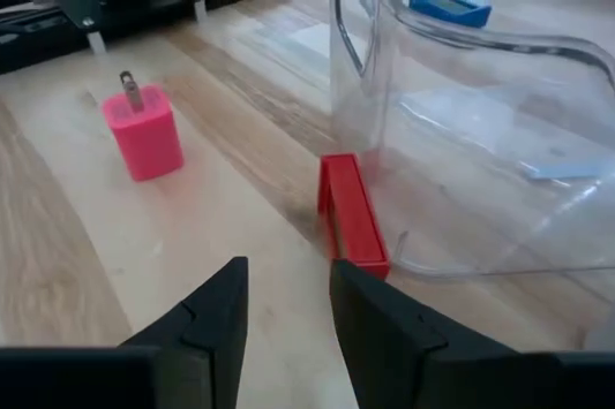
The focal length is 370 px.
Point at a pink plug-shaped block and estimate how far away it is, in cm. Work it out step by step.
Pixel: (145, 129)
Endpoints: (121, 75), (166, 173)
Span in the image = sqrt((166 - 121)^2 + (173 - 75)^2) = 108 px
Real span ≈ 5.7 cm
Distance = focal length * real span / span in the image = 370 * 5.7 / 108 = 19.5 cm
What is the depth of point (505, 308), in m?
0.15
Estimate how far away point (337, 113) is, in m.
0.25
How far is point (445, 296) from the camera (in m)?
0.15
